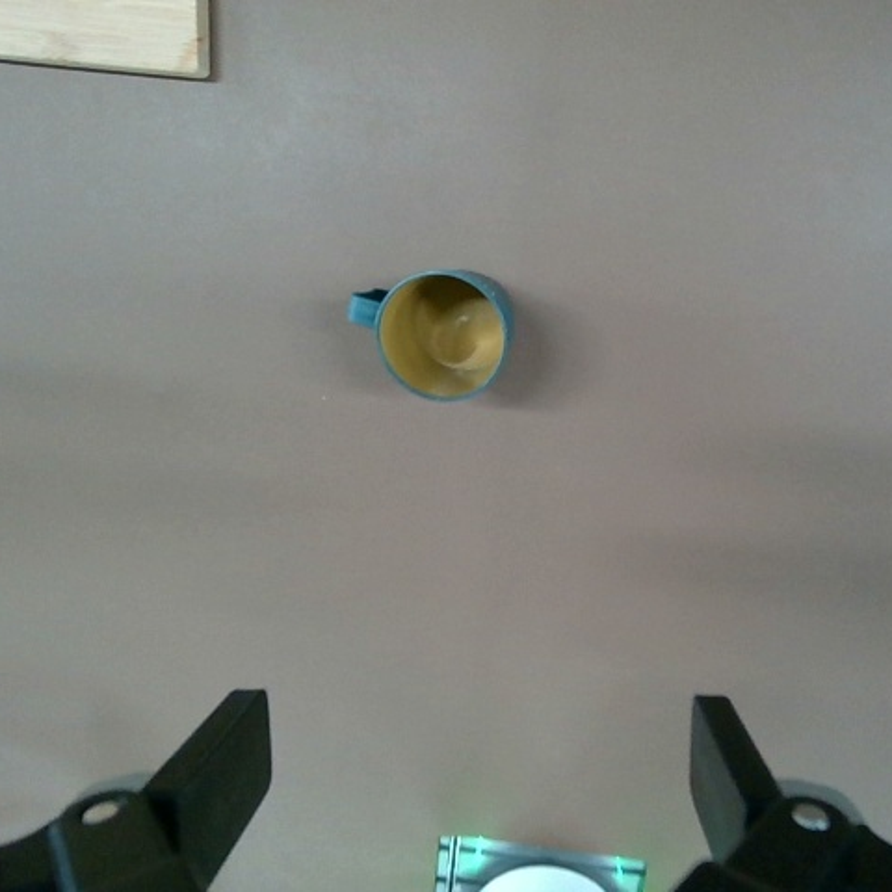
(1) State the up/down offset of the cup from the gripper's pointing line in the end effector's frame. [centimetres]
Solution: 10.8 cm up
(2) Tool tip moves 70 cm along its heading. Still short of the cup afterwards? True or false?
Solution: false
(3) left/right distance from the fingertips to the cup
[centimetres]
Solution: 5.5 cm left
